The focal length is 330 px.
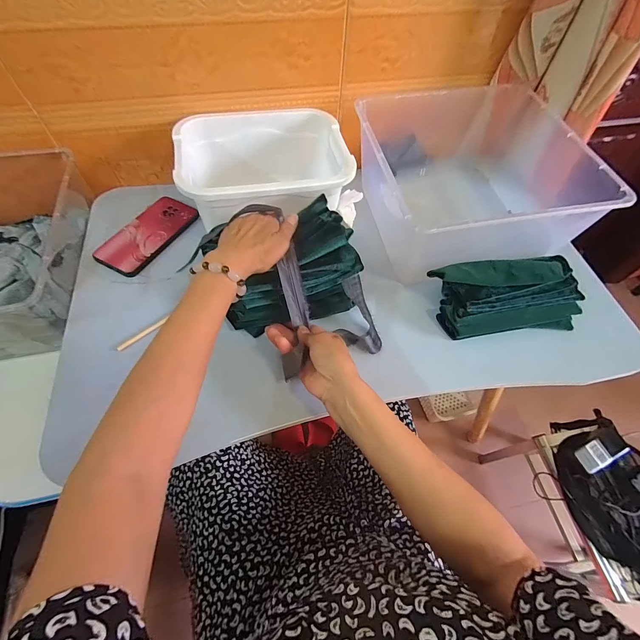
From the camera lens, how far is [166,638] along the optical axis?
0.82 meters

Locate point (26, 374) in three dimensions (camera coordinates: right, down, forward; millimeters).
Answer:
(-435, 81, 484)

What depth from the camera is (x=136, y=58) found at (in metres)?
0.43

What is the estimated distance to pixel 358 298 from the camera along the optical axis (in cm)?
44.0

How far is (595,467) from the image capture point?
690mm

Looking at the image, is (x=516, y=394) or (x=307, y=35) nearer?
(x=307, y=35)

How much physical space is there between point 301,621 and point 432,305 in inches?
15.79

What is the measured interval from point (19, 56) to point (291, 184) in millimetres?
364

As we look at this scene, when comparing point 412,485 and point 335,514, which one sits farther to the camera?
point 335,514

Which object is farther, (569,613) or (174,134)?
(174,134)

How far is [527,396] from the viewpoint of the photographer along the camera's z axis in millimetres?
1011

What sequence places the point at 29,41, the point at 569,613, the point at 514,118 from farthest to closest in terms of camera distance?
the point at 514,118, the point at 29,41, the point at 569,613

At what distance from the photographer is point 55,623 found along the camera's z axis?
15.6cm

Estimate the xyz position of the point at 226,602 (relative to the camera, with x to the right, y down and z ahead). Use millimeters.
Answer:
(-127, 386, 446)

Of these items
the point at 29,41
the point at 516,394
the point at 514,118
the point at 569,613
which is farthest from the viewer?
the point at 516,394

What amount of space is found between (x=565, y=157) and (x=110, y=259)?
2.478 feet

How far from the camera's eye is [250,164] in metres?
0.57

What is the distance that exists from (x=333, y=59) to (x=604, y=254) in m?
1.36

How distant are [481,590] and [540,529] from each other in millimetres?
823

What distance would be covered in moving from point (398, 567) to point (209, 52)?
661 millimetres

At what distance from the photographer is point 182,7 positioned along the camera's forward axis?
1.326 feet

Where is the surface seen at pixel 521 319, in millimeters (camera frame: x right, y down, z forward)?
(287, -1, 466)

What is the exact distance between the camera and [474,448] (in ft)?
3.34
